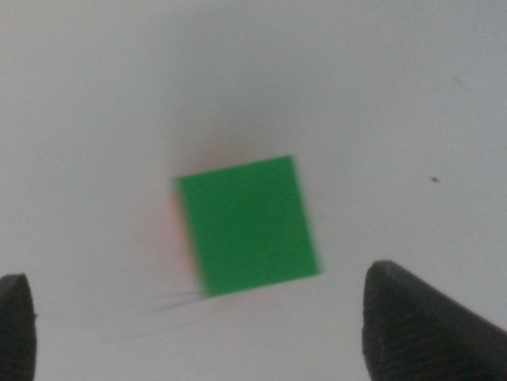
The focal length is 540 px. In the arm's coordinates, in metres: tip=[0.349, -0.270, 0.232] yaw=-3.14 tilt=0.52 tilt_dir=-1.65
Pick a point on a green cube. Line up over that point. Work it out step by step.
Green cube: at (246, 224)
Spot straight below the gripper: (194, 280)
Gap right in the picture ≈ 0.020 m
Gap up in the picture ≈ 0.019 m
Picture right, in the arm's axes = (cos(yaw), sin(yaw)) = (cos(-3.14), sin(-3.14)) = (-1.000, -0.002)
Picture up, in the arm's axes = (-sin(yaw), cos(yaw)) = (0.002, -1.000)
Move = gap right × picture right + gap up × picture up = 0.020 × (-1.000, -0.002) + 0.019 × (0.002, -1.000) = (-0.020, -0.019) m
Goal = tip + move = (0.349, -0.270) + (-0.020, -0.019) = (0.329, -0.289) m
Length of the move = √((-0.020)² + (-0.019)²) = 0.028 m
Already lined up (within 0.02 m)? 0.028 ≥ 0.02, so no
